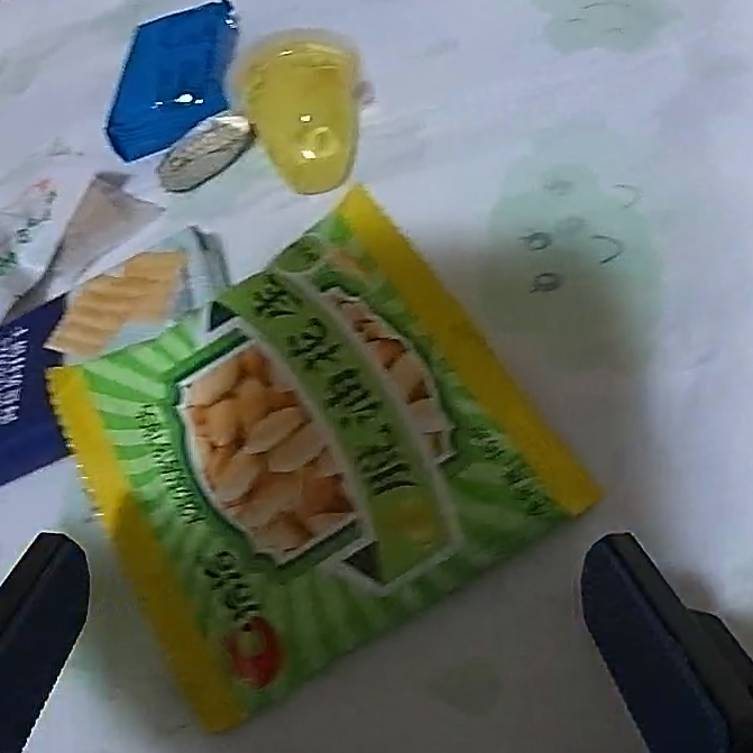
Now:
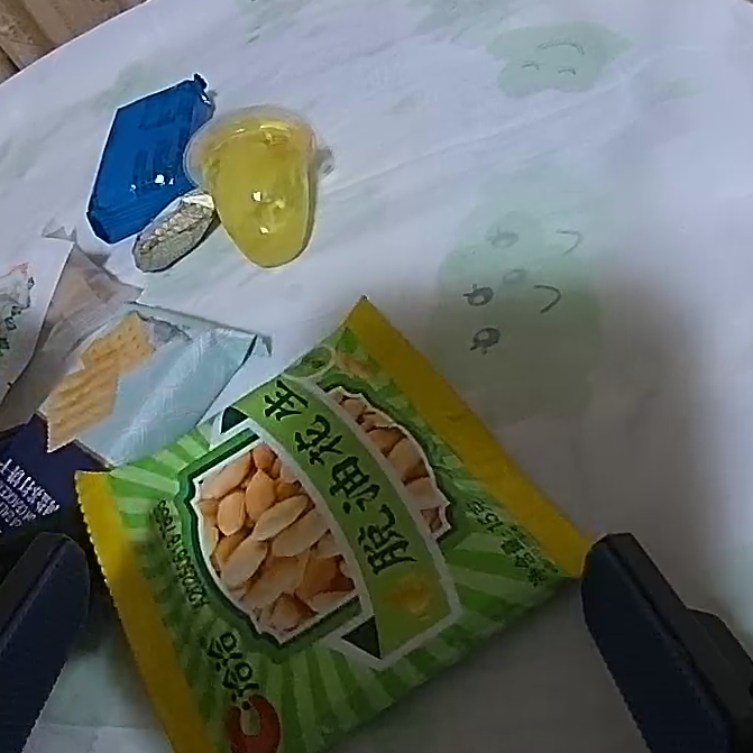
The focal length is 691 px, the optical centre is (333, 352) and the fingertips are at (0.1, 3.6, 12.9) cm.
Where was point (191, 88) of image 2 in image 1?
[216, 10]
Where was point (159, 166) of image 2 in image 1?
[186, 85]
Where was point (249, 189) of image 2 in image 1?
[295, 111]
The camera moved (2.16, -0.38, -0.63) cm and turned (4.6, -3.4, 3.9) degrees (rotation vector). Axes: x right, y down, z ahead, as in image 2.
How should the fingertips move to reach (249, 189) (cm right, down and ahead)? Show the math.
Same point in image 1: (295, 111)
Lens distortion: small
Without the rotation = (295, 111) rotated by (-4.6, 3.4, -3.9) degrees = (322, 174)
Shift in x = 322 - 249 = 73 px
Pixels from centre = 322 - 333 = -11 px
Depth = (focal length × move right - pixels from centre × move ahead) / shift = (691 × 2.16 - (-11) × (-0.63)) / 73 = (1492.56 - 6.93) / 73 = 1485.63 / 73 = 20.4 cm
Right of the camera = (x - centre x) × depth / focal length = (249 - 333) × 20.4 / 691 = -2.5 cm
Down from the camera = (y - centre y) × depth / focal length = (189 - 352) × 20.4 / 691 = -4.8 cm
Offset = (right, down, depth) - fingertips = (-2.5, -4.8, 20.4) - (0.1, 3.6, 12.9) = (-2.6, -8.4, 7.5) cm
Would closing now pinch that exact spot? no
